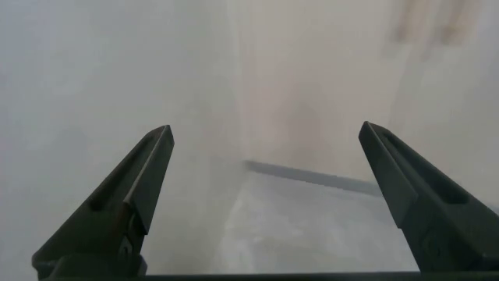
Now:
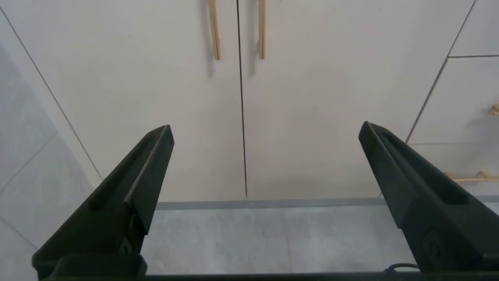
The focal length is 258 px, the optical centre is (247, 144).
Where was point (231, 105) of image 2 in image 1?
[393, 86]
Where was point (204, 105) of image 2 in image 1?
[368, 84]
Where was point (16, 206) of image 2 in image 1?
[214, 140]
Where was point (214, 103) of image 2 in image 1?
[378, 82]
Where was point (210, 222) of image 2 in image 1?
[328, 196]
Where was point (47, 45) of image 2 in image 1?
[260, 23]
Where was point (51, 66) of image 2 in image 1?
[255, 40]
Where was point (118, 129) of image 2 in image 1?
[284, 96]
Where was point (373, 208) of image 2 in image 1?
out of view
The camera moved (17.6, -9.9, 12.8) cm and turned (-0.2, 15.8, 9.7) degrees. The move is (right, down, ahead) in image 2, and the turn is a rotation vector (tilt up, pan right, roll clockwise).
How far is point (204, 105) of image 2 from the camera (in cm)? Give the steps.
In image 1: (368, 84)
Lens distortion: small
Without the rotation = (368, 84) rotated by (0.2, -15.8, -9.7) degrees = (279, 75)
Parallax in x = 279 - 204 = 75 px
Pixels from centre = 279 - 247 = 32 px
Depth = (focal length * move right - pixels from centre * move ahead) / parallax = (258 * 17.6 - 32 * 12.8) / 75 = (4540.8 - 409.6) / 75 = 4131.2 / 75 = 55.1 cm
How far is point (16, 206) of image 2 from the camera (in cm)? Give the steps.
In image 1: (214, 140)
Lens distortion: small
Without the rotation = (214, 140) rotated by (0.2, -15.8, -9.7) degrees = (137, 151)
Parallax in x = 137 - 16 = 121 px
Pixels from centre = 137 - 247 = -110 px
Depth = (focal length * move right - pixels from centre * move ahead) / parallax = (258 * 17.6 - (-110) * 12.8) / 121 = (4540.8 - (-1408)) / 121 = 5948.8 / 121 = 49.2 cm
